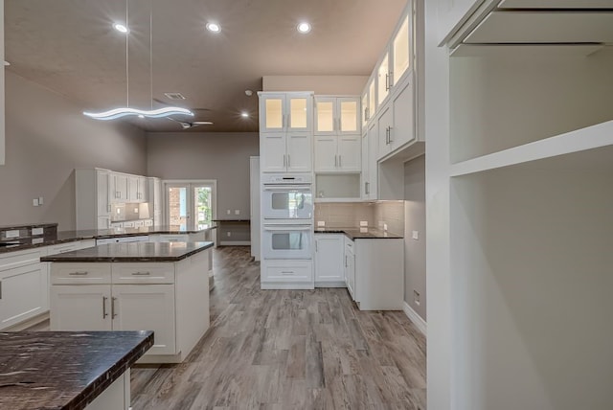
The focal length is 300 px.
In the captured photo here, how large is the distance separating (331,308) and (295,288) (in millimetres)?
957

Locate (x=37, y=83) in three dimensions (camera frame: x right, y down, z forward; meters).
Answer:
(-4.74, -2.14, 5.23)

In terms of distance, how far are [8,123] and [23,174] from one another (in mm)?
851

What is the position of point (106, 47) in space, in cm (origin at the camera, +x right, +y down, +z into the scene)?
(-278, -220, 413)

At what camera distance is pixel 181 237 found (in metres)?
4.47

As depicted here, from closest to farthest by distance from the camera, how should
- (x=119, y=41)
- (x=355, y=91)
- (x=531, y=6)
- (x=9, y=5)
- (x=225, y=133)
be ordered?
(x=531, y=6) < (x=9, y=5) < (x=119, y=41) < (x=355, y=91) < (x=225, y=133)

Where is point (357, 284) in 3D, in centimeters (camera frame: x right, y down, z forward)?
(65, 101, 374)

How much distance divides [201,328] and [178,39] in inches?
142

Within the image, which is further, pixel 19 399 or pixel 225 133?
pixel 225 133

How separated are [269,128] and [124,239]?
2.64 metres

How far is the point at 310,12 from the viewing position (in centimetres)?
337

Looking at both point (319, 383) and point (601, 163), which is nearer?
point (601, 163)

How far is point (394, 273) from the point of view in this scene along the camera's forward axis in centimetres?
371

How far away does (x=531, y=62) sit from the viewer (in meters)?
0.81

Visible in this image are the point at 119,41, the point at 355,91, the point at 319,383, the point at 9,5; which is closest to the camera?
the point at 319,383

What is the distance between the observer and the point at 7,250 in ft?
9.68

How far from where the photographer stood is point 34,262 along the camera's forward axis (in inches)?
129

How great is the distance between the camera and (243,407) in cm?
193

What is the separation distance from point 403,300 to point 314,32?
355cm

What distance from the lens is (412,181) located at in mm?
3430

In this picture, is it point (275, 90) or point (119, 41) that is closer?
point (119, 41)

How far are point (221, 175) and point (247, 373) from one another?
7479mm

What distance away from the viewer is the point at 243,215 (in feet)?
30.1
